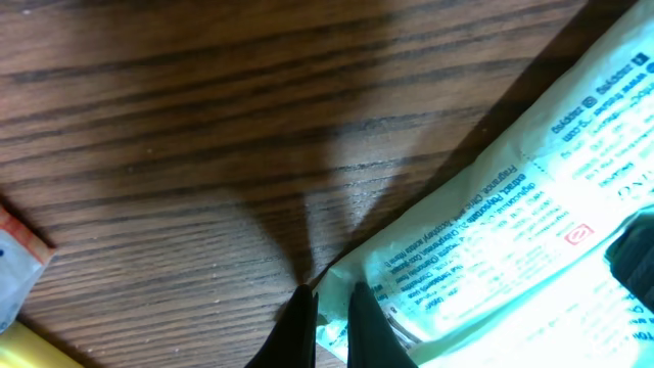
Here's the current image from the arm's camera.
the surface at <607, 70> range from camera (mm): 67
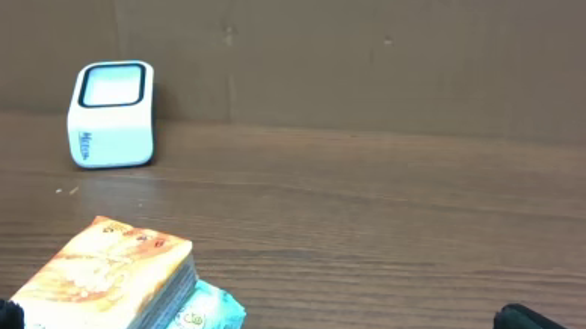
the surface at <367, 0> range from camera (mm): 556
